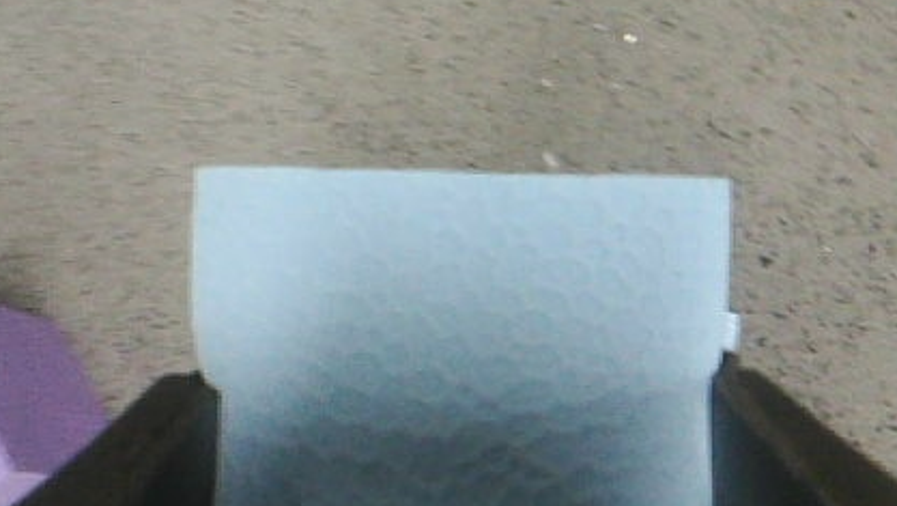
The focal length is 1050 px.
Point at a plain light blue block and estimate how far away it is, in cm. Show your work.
Pixel: (463, 364)
Opposite edges: (222, 459), (708, 459)
Size in pixels = 708 - 222 = 486 px
Actual size ≈ 5.1 cm
Distance = focal length · actual size / size in pixels = 1050 · 5.1 / 486 = 11.0 cm
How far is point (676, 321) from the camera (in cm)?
11.1
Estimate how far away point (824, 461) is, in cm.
9.2
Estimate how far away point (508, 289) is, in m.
0.112
